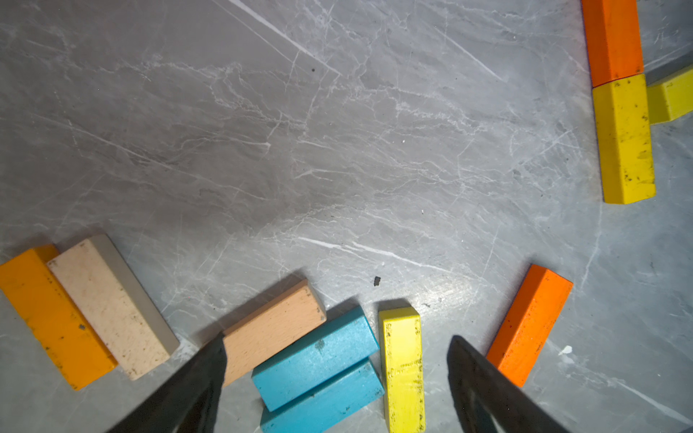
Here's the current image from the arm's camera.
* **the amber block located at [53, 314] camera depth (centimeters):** 15.2
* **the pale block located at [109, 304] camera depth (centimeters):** 15.5
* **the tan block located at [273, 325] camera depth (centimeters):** 16.8
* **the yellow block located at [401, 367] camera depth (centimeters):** 18.3
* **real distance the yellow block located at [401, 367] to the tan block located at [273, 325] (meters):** 0.100
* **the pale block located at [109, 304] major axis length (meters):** 0.089
